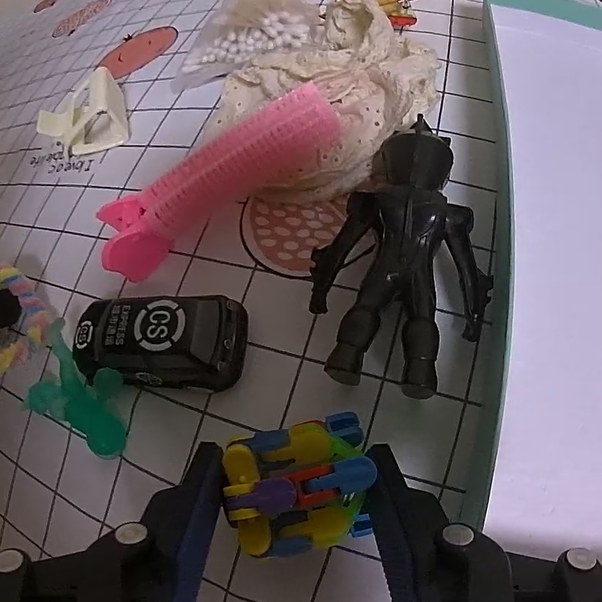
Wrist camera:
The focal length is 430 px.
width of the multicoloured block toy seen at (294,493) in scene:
3.8 cm
